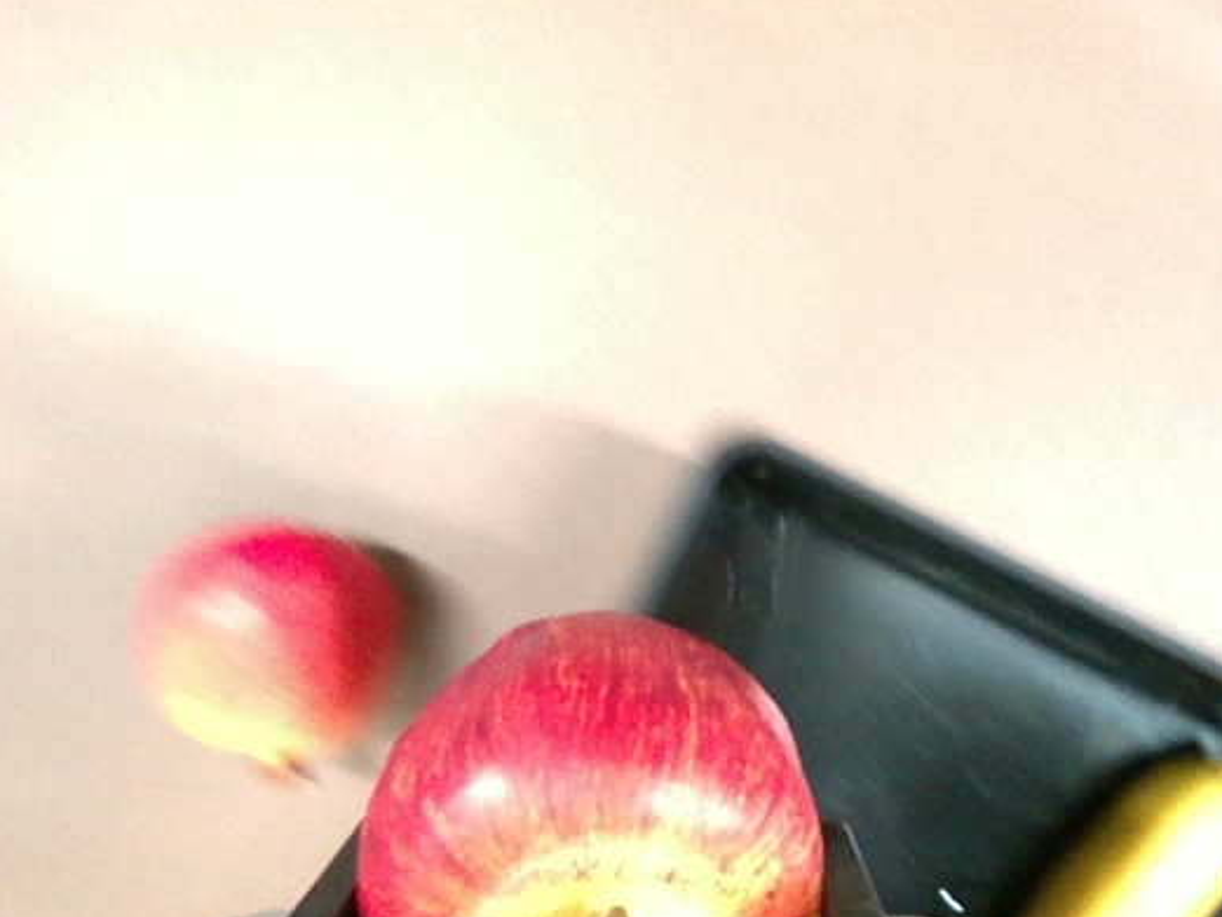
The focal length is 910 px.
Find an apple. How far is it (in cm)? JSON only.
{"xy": [592, 864], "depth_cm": 11.8}
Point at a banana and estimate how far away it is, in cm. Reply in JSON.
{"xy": [1171, 850], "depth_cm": 30.8}
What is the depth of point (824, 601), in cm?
33.6
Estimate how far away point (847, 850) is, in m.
0.14
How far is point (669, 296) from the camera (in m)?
0.33
